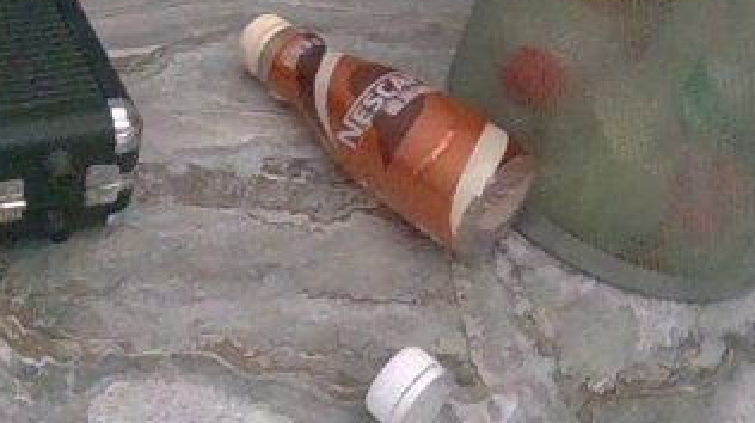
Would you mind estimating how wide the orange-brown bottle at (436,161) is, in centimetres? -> Maybe 5.3 cm.
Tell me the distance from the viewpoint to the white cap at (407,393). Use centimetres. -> About 35.7 cm.
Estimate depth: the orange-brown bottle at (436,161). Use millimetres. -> It's about 410 mm away.
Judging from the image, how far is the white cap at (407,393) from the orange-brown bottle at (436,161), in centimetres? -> Around 10.8 cm.
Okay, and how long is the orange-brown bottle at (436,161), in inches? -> It comes to about 6.6 in.
